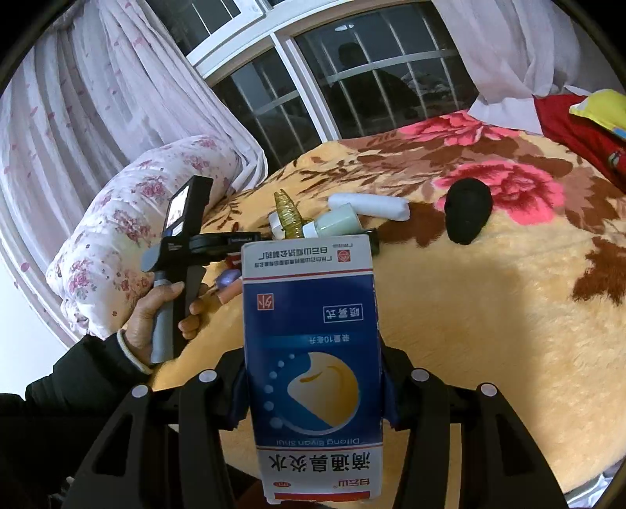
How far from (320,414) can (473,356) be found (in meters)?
0.094

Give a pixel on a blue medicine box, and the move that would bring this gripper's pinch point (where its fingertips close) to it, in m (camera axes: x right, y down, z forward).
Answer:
(313, 352), offset (-0.002, -0.007, -0.046)

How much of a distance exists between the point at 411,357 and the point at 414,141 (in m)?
0.490

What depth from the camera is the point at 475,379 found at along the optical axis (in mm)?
98

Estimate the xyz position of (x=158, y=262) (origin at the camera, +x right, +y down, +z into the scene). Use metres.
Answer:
(-0.153, -0.009, 0.199)

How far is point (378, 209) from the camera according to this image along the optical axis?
27.6 centimetres

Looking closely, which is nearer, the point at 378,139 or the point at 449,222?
the point at 449,222

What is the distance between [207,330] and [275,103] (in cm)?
75.5

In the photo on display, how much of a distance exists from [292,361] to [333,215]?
0.224m

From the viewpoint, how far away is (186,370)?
19.6 cm

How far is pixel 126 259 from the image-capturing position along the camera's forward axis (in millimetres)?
359

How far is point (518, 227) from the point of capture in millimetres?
185

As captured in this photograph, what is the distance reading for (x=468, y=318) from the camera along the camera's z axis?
13.1 cm

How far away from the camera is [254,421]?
77 mm

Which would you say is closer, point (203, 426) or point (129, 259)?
point (203, 426)

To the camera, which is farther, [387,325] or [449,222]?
[449,222]

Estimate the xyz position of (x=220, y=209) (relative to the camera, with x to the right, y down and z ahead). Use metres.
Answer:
(-0.272, -0.179, 0.637)

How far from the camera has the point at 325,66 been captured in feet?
1.741
